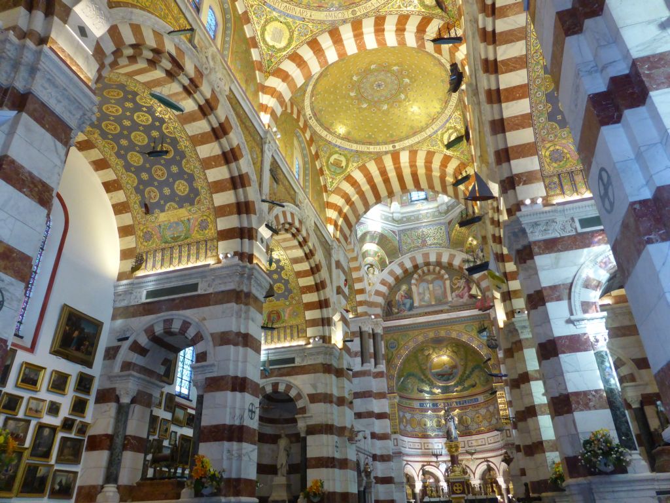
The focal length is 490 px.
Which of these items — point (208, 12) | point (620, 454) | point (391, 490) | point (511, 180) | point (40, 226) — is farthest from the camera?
point (391, 490)

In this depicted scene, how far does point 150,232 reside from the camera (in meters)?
10.8

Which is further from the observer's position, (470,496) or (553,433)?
(470,496)

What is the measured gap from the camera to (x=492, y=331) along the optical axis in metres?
23.4

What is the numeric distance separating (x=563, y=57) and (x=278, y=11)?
9.59 meters

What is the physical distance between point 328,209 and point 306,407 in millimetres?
6740

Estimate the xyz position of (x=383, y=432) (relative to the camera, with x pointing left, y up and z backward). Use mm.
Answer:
(-1929, -7158, -19297)

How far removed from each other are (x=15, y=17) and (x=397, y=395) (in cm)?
2220

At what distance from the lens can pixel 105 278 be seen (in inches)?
413

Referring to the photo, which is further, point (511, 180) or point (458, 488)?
point (458, 488)

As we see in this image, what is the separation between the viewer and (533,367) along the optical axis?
11.5 metres

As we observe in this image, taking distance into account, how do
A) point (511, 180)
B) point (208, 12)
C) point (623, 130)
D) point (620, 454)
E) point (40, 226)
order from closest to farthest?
point (623, 130) → point (40, 226) → point (620, 454) → point (511, 180) → point (208, 12)

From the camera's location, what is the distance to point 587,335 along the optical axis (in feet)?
24.0

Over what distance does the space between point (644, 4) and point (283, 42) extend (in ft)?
33.3

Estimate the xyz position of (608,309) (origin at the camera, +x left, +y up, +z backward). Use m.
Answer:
(-6.46, -1.37, -11.54)

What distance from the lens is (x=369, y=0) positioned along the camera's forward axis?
40.4 ft

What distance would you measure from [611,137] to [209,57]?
7.94 meters

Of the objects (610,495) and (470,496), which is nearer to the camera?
(610,495)

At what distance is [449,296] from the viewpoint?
2534cm

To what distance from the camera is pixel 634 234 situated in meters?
3.55

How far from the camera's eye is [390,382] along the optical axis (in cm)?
2430

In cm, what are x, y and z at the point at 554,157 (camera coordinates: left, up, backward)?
(-388, 166, -862)

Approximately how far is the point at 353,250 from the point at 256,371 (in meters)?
11.5
